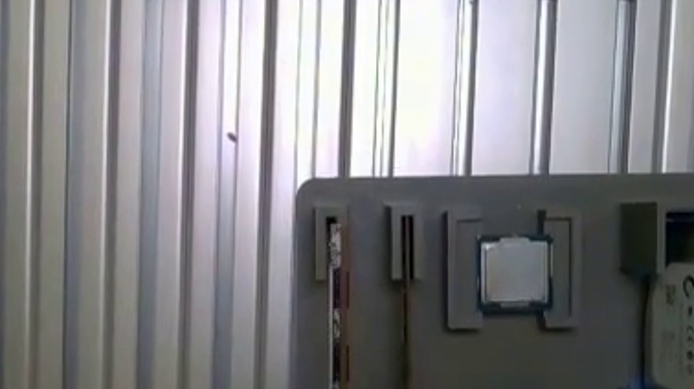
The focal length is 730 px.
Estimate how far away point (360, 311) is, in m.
0.360
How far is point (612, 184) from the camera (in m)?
0.356
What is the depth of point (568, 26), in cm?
35.9
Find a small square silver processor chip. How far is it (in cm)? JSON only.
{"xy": [513, 261], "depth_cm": 34.8}
